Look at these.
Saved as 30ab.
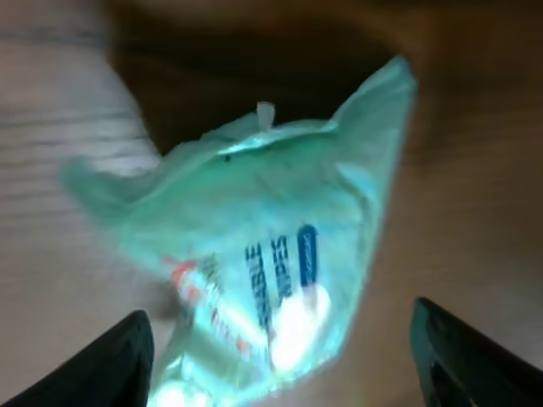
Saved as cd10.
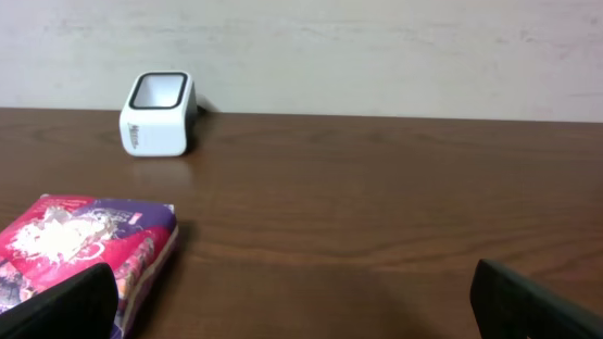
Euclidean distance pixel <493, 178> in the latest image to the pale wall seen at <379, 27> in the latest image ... 263 mm
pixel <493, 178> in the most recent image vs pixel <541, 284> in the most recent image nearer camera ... pixel <541, 284> in the most recent image
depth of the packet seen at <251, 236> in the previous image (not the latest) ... 82 mm
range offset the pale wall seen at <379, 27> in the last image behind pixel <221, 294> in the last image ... 229 mm
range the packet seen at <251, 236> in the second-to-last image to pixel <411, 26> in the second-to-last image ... 61 mm
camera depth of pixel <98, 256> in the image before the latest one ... 119 mm
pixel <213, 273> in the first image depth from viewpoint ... 83 mm
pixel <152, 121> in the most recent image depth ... 446 mm
